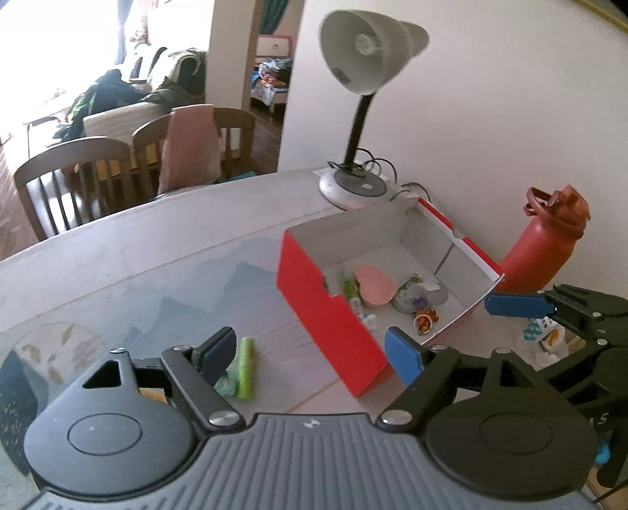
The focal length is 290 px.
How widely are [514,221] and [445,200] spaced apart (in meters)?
0.197

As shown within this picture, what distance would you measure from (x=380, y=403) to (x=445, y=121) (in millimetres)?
645

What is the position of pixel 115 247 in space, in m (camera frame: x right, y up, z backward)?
(-0.338, 0.024, -0.427)

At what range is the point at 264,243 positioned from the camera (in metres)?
0.499

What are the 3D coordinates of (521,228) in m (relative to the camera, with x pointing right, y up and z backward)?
(0.488, 0.075, -0.552)

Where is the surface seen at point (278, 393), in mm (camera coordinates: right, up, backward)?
(-39, -157, -323)

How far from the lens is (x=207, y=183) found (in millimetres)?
1026

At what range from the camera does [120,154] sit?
0.708 metres

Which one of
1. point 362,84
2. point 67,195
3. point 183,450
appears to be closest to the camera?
point 183,450

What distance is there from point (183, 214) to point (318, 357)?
14.24 inches

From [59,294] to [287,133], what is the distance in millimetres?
1032

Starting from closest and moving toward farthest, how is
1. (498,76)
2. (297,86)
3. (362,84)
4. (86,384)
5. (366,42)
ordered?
(86,384)
(366,42)
(362,84)
(498,76)
(297,86)

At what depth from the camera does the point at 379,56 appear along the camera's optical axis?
35.1cm

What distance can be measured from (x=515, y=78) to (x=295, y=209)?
57.6 centimetres

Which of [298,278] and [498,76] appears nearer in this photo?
[298,278]

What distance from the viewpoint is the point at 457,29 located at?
0.467 metres

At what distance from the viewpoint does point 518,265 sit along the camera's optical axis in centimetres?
42.5

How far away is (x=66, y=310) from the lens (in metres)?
0.326

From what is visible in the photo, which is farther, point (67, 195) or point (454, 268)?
point (67, 195)

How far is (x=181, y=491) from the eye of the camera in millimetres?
36

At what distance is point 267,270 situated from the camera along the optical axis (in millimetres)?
457

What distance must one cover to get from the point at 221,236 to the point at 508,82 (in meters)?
0.682

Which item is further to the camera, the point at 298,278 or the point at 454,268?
the point at 454,268
